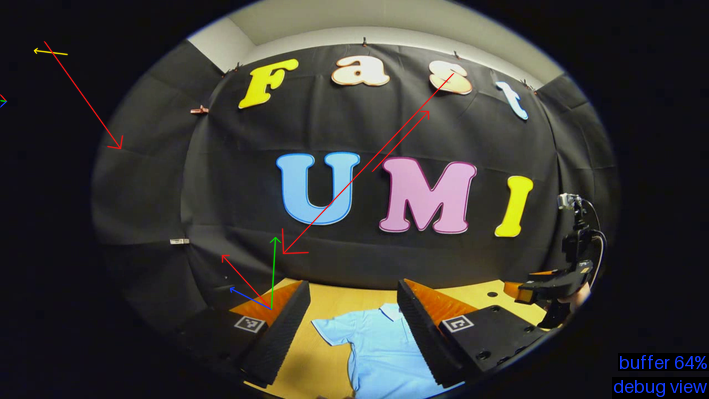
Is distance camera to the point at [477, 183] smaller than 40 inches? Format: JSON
{"value": true}
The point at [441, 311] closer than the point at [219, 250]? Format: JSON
{"value": true}
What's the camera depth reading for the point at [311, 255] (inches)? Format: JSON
{"value_in": 26.7}
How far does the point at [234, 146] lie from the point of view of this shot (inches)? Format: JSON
{"value_in": 25.9}
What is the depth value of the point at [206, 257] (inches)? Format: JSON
{"value_in": 21.3}
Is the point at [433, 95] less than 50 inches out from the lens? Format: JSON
{"value": true}
